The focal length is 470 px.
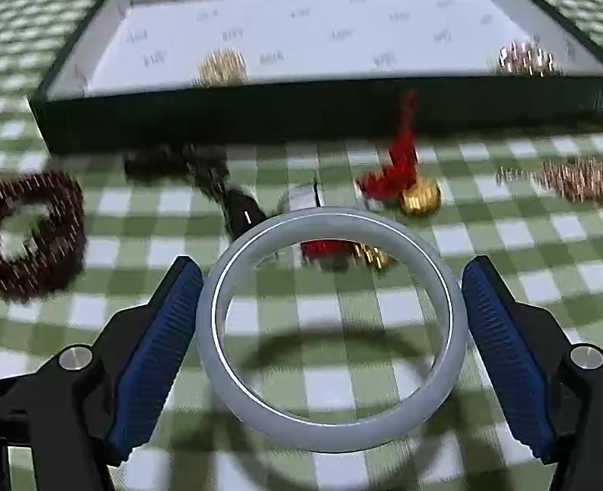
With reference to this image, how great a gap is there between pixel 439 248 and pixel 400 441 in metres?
0.081

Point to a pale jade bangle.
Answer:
(332,331)

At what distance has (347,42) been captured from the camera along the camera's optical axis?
0.293 meters

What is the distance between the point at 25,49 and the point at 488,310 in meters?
0.375

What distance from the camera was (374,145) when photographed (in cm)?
22.4

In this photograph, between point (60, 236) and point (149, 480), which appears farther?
point (60, 236)

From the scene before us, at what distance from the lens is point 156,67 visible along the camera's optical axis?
0.898ft

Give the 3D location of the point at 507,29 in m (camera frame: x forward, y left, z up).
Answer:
(0.315, -0.164, 0.166)

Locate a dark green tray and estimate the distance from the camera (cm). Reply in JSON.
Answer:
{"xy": [334, 114], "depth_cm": 21.4}

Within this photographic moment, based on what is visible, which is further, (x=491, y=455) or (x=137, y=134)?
(x=137, y=134)

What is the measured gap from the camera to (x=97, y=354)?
8.4 centimetres

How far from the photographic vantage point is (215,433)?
0.137 metres

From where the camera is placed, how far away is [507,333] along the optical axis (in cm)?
8.9

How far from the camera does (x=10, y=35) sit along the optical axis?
1.076ft

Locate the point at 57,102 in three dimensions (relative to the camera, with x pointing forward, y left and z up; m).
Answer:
(0.192, 0.117, 0.061)

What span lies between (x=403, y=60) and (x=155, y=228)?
0.625ft

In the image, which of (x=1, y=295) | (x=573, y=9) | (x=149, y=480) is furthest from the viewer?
(x=573, y=9)

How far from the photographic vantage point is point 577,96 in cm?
21.9

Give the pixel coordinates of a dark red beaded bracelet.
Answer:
(32, 235)

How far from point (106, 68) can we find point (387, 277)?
22.9 cm
